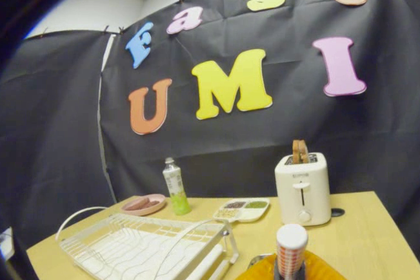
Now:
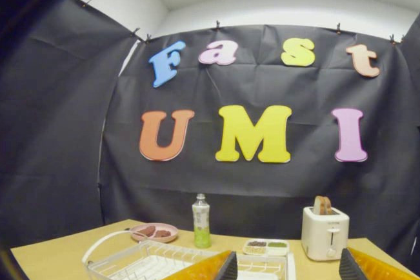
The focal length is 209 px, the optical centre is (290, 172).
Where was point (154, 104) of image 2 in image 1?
[136, 83]
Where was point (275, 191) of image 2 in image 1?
[261, 142]
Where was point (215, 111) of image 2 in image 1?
[188, 73]
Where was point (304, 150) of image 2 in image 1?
[287, 90]
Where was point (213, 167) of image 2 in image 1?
[196, 127]
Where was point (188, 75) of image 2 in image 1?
[160, 48]
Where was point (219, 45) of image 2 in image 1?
[184, 14]
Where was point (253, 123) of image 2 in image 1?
[227, 73]
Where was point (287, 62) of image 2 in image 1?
[255, 9]
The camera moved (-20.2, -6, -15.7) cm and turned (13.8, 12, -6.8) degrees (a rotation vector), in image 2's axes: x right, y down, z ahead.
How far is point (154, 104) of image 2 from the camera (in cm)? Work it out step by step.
Match in image 1: (136, 83)
Lens distortion: too large to triangulate
Estimated depth ≈ 87.4 cm
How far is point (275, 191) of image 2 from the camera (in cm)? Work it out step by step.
Match in image 1: (261, 142)
Lens distortion: too large to triangulate
Estimated depth ≈ 92.4 cm
